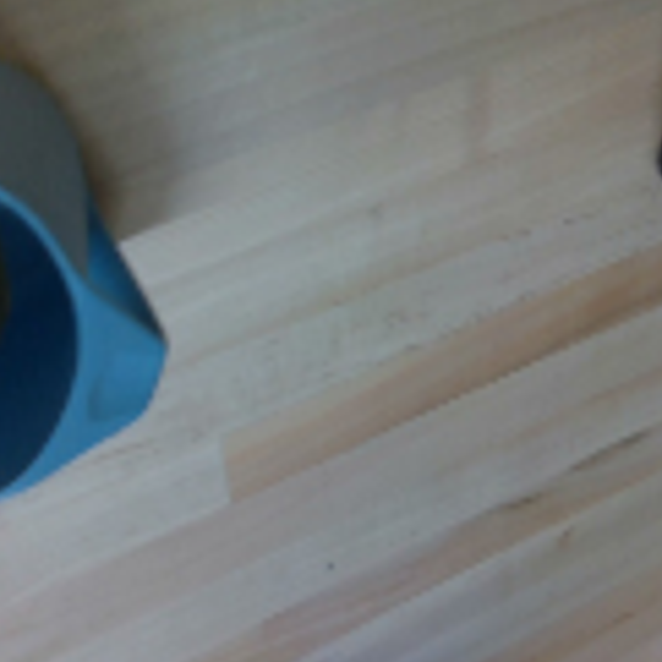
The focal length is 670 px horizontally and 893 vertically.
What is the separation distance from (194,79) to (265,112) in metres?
0.04

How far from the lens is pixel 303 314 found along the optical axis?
36.6cm

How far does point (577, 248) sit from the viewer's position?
1.304 feet

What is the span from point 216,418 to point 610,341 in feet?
0.82

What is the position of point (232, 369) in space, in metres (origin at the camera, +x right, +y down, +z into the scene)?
(-0.053, 0.015, 0.364)

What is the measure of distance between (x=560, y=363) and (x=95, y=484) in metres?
0.28

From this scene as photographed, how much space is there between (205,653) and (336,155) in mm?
242

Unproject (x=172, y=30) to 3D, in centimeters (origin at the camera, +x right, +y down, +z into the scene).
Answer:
(-7.1, -10.0, 30.3)

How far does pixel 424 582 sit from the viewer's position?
0.46m

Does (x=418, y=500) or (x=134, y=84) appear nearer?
(x=134, y=84)

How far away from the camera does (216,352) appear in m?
0.36

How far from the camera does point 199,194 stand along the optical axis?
33.0 cm

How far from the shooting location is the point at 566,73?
1.173ft

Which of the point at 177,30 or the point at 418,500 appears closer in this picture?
the point at 177,30

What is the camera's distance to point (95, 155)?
1.015ft

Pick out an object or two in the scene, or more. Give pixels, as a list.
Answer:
- mug (46,325)

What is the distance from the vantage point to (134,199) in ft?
1.06

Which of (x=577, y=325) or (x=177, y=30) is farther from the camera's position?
(x=577, y=325)
